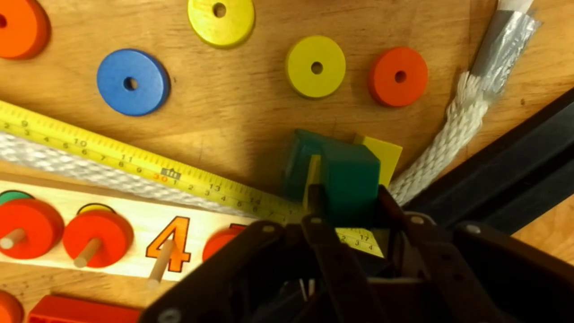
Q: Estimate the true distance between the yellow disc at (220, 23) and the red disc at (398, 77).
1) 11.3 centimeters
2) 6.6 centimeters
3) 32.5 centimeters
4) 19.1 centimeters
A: 1)
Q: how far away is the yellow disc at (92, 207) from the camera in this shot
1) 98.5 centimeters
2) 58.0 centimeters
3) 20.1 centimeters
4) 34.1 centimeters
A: 3)
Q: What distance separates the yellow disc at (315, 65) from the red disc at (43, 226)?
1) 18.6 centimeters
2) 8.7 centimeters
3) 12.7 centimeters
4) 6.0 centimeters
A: 1)
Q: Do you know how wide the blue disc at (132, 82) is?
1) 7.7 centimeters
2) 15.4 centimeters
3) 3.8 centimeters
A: 3)
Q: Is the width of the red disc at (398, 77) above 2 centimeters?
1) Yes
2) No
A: 1)
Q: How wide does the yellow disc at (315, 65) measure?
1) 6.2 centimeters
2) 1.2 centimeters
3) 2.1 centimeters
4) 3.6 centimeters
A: 4)
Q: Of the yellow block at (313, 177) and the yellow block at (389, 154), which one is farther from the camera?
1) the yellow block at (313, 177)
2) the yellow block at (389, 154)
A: 2)
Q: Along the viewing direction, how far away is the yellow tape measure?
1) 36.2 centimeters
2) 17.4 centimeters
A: 2)
